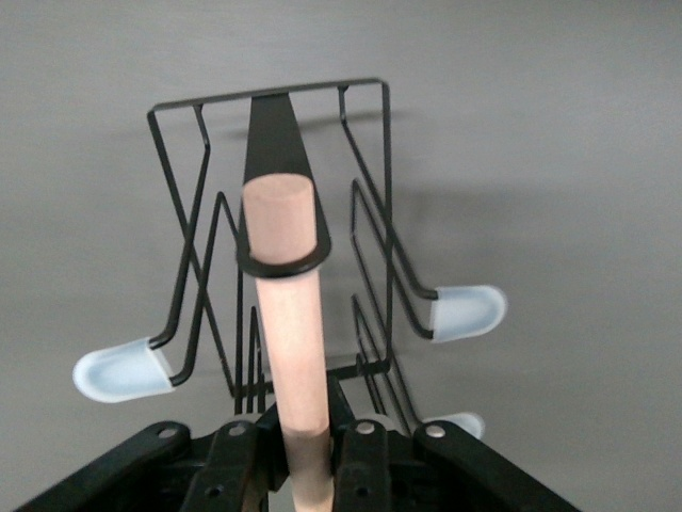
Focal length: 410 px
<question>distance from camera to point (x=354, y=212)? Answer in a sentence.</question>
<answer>Measured from the camera, point (x=354, y=212) is 334 mm away.</answer>
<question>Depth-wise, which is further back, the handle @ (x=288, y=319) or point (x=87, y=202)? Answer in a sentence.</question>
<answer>Of the handle @ (x=288, y=319) and point (x=87, y=202), the one with the larger depth is point (x=87, y=202).</answer>
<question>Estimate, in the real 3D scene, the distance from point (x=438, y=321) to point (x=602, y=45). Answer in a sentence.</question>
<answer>A string stretched from point (x=438, y=321) to point (x=602, y=45) would measure 285 mm.</answer>
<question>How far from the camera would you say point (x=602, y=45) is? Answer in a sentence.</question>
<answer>In camera coordinates, point (x=602, y=45) has a depth of 311 mm.</answer>
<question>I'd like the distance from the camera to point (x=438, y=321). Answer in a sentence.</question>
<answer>In camera coordinates, point (x=438, y=321) has a depth of 167 mm.</answer>
